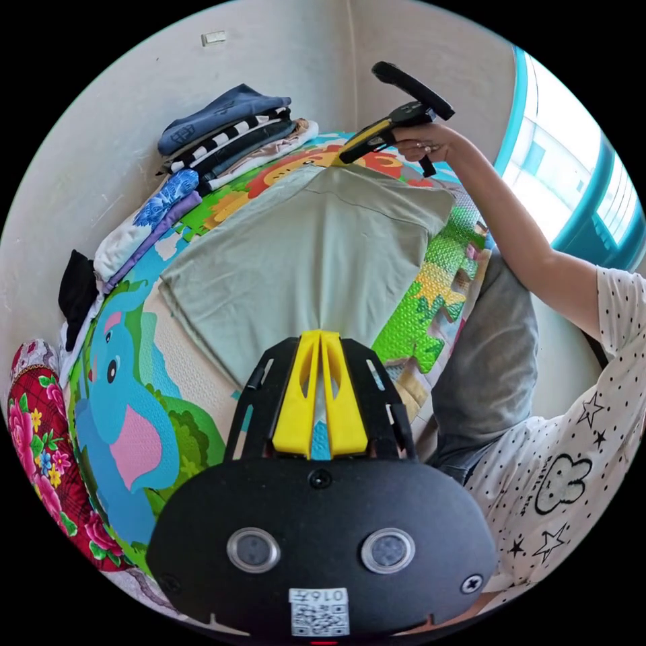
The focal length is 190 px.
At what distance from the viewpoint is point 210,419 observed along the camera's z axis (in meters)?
0.229

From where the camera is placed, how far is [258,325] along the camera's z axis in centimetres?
27.0

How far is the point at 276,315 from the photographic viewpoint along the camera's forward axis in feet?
0.888

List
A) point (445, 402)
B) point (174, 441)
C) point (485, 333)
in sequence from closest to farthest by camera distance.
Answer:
point (174, 441) → point (485, 333) → point (445, 402)

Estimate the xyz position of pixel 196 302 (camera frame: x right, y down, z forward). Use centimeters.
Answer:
(-23.9, -4.8, 29.8)

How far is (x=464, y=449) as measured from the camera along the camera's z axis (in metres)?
0.384

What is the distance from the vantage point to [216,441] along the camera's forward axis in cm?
21.7

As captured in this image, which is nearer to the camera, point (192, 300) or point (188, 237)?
point (192, 300)

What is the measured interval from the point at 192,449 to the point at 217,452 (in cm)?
5.1

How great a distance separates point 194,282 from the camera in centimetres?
31.5

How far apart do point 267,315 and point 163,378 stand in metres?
0.237

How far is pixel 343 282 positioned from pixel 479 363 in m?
0.443

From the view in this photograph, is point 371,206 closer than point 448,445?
Yes

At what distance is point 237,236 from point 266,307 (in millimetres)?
210

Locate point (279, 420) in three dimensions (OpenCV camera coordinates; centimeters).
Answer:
(-1.9, 3.6, 6.8)

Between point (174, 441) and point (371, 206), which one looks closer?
point (174, 441)

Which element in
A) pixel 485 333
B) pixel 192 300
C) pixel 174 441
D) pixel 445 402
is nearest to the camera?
pixel 174 441

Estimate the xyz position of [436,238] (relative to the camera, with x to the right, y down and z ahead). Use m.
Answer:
(0.211, -0.174, 0.306)

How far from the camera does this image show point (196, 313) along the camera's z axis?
0.952ft

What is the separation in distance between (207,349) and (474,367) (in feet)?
2.049

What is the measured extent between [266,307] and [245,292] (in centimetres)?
5.3

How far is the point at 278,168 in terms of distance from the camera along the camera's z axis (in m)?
0.528

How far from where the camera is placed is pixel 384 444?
0.194 feet
